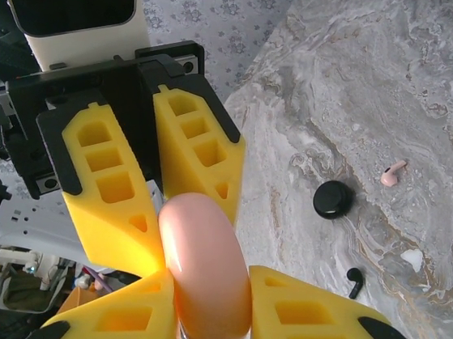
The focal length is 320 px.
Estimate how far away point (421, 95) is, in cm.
35.8
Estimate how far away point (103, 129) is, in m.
0.115
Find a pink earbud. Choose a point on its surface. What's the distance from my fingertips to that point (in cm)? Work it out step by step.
Where the fingertips would meet: at (212, 284), depth ~ 9.3 cm
Pink earbud: at (389, 180), depth ~ 34.2 cm
Ahead = object depth - fingertip depth = 34.2 - 9.3 = 24.9 cm
Right of the fingertips ~ 19.5 cm
Down from the fingertips ~ -1.9 cm
Straight-line distance = sqrt(ahead**2 + right**2 + down**2) = sqrt(24.9**2 + 19.5**2 + (-1.9)**2) = 31.7 cm
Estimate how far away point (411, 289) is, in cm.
29.5
